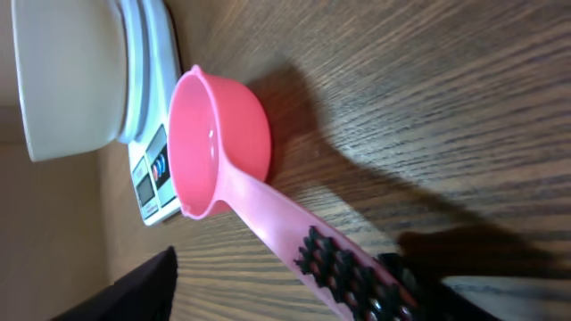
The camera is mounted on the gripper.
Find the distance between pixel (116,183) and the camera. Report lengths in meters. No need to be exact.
It's 0.59 m away.
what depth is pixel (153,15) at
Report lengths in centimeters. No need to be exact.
It's 23 cm away.
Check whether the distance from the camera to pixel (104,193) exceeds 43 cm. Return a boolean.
true
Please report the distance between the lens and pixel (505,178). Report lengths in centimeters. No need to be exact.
Pixel (505,178) sits about 7 cm away.
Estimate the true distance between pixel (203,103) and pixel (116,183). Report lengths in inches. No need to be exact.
I'd say 21 in.
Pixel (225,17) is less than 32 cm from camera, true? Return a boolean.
true
